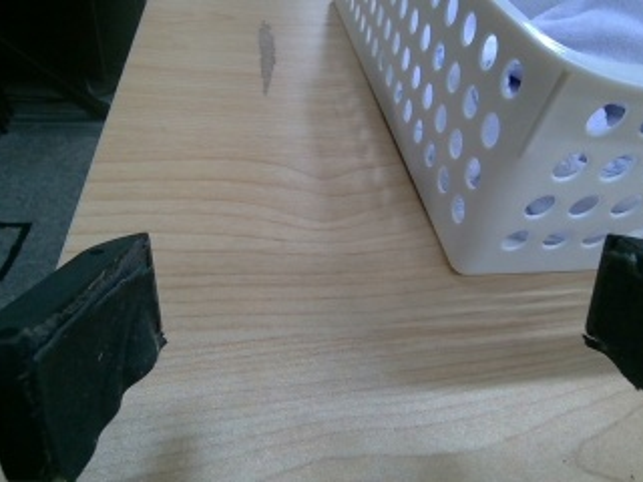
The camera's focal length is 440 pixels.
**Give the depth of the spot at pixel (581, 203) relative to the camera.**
About 5 inches.

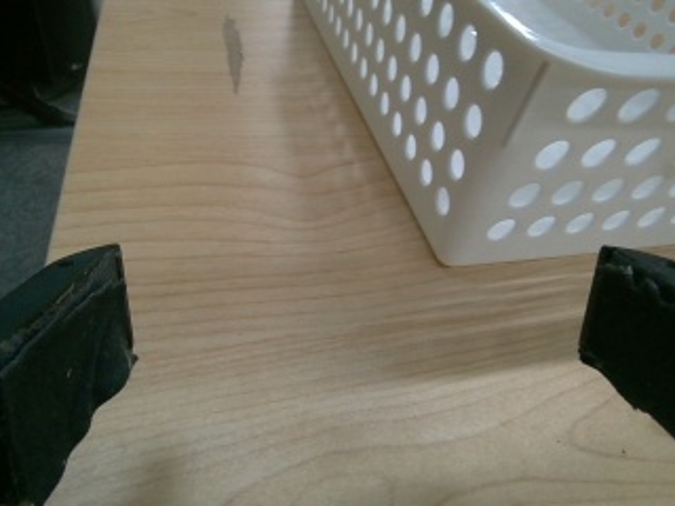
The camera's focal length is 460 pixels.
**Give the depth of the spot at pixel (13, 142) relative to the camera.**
About 43 inches.

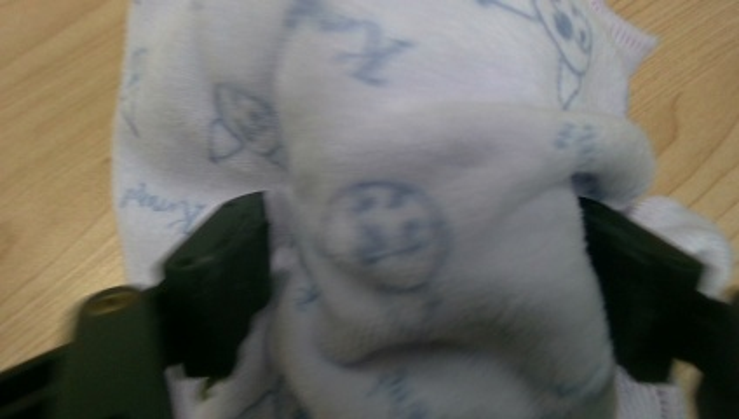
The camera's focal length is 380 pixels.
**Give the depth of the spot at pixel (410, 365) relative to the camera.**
About 3 inches.

